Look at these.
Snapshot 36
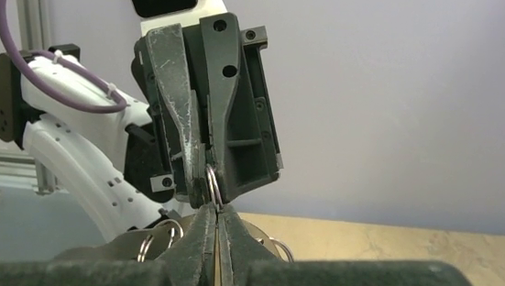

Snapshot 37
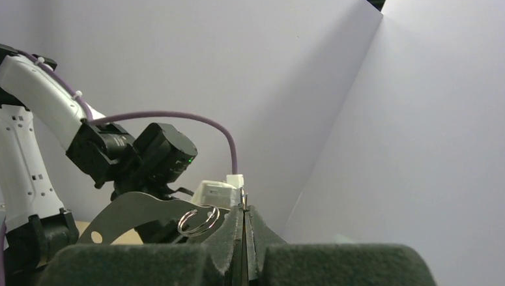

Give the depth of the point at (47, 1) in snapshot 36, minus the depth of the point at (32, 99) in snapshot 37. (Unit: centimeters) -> 20.4 cm.
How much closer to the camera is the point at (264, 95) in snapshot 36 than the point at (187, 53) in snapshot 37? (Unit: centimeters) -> 50.4 cm.
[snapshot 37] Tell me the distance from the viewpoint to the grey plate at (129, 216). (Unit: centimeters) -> 34.0 cm.
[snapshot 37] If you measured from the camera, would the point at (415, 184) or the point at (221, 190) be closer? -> The point at (221, 190).
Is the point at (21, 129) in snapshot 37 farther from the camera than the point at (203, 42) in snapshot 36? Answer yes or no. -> Yes.
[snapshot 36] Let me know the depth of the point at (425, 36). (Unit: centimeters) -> 65.1 cm.
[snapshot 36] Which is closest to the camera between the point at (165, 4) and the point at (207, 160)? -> The point at (207, 160).
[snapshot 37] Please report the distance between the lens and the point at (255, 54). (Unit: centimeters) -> 84.0 cm.
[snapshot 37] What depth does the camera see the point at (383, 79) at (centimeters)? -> 93.9 cm.
